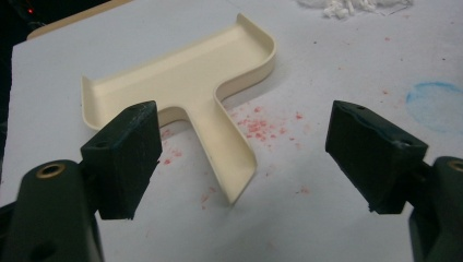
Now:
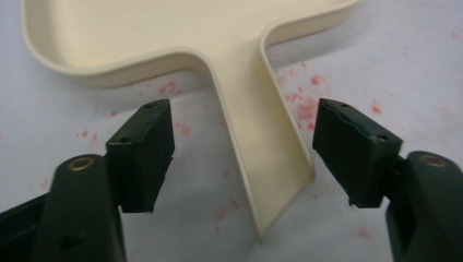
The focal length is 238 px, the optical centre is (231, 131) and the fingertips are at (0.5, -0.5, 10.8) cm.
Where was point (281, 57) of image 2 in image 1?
[234, 102]
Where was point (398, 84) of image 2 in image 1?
[310, 100]
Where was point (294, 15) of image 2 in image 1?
[234, 76]
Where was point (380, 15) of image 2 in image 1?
[291, 68]
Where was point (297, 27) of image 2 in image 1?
[238, 83]
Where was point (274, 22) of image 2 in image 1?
[223, 82]
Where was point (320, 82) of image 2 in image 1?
[260, 110]
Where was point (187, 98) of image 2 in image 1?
[178, 136]
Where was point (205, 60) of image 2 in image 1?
[184, 108]
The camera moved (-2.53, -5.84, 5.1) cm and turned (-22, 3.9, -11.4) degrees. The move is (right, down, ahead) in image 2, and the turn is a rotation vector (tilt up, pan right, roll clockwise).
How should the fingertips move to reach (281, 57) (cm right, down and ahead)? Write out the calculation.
In image 1: (234, 102)
Lens distortion: small
Without the rotation = (234, 102) rotated by (22, -3.9, 11.4) degrees = (233, 0)
Parallax in y = 0 - 57 = -57 px
Pixels from centre = 0 - 131 = -131 px
Depth = (focal length · move down - pixels from centre · move ahead) / parallax = (238 · (-5.84) - (-131) · 5.1) / (-57) = (-1389.92 - (-668.1)) / (-57) = -721.82 / (-57) = 12.7 cm
Right of the camera = (x - centre x) · depth / focal length = (281 - 231) · 12.7 / 238 = 2.7 cm
Down from the camera = (y - centre y) · depth / focal length = (57 - 131) · 12.7 / 238 = -3.9 cm
From the fingertips = (right, down, depth) - fingertips = (2.7, -3.9, 12.7) - (0.5, -0.5, 10.8) = (2.2, -3.4, 1.9) cm
Between the fingers? no
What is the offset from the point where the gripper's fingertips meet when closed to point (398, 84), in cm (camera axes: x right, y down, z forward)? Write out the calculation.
In image 1: (310, 100)
Lens distortion: small
Without the rotation = (310, 100) rotated by (22, -3.9, 11.4) degrees = (315, 17)
Parallax in x = 315 - 398 = -83 px
Pixels from centre = 315 - 231 = 84 px
Depth = (focal length · move right - pixels from centre · move ahead) / parallax = (238 · (-2.53) - 84 · 5.1) / (-83) = (-602.14 - 428.4) / (-83) = -1030.54 / (-83) = 12.4 cm
Right of the camera = (x - centre x) · depth / focal length = (398 - 231) · 12.4 / 238 = 8.7 cm
Down from the camera = (y - centre y) · depth / focal length = (84 - 131) · 12.4 / 238 = -2.4 cm
From the fingertips = (right, down, depth) - fingertips = (8.7, -2.4, 12.4) - (0.5, -0.5, 10.8) = (8.2, -1.9, 1.6) cm
Between the fingers? no
